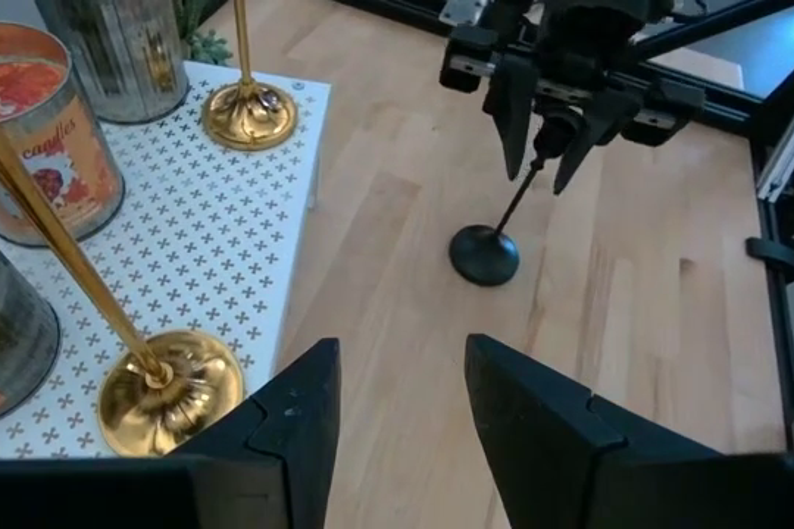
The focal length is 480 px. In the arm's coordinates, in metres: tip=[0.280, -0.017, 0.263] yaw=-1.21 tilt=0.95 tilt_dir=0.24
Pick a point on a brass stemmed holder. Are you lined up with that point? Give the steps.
Brass stemmed holder: pixel (172, 387)
Spot straight below the gripper: (306, 510)
Error right in the picture ≈ -0.074 m
Error up in the picture ≈ 0.029 m
Picture right, in the arm's axes = (cos(yaw), sin(yaw)) = (cos(-1.21), sin(-1.21)) = (0.353, -0.936)
Picture up, in the arm's axes = (-sin(yaw), cos(yaw)) = (0.936, 0.353)
Move = error right × picture right + error up × picture up = -0.074 × (0.353, -0.936) + 0.029 × (0.936, 0.353) = (0.001, 0.080) m
Target = tip + move = (0.280, -0.017) + (0.001, 0.080) = (0.281, 0.063) m
Distance to move = √(0.001² + 0.080²) = 0.080 m
Lined up (within 0.02 m)? 0.080 ≥ 0.02, so no
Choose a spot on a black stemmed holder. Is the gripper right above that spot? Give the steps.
Black stemmed holder: pixel (484, 249)
Spot straight below the gripper: (306, 510)
Error right in the picture ≈ 0.154 m
Error up in the picture ≈ 0.228 m
Picture right, in the arm's axes = (cos(yaw), sin(yaw)) = (cos(-1.21), sin(-1.21)) = (0.353, -0.936)
Picture up, in the arm's axes = (-sin(yaw), cos(yaw)) = (0.936, 0.353)
Move = error right × picture right + error up × picture up = 0.154 × (0.353, -0.936) + 0.228 × (0.936, 0.353) = (0.268, -0.064) m
Target = tip + move = (0.280, -0.017) + (0.268, -0.064) = (0.548, -0.081) m
Distance to move = √(0.268² + (-0.064)²) = 0.276 m
Lined up (within 0.02 m)? 0.276 ≥ 0.02, so no
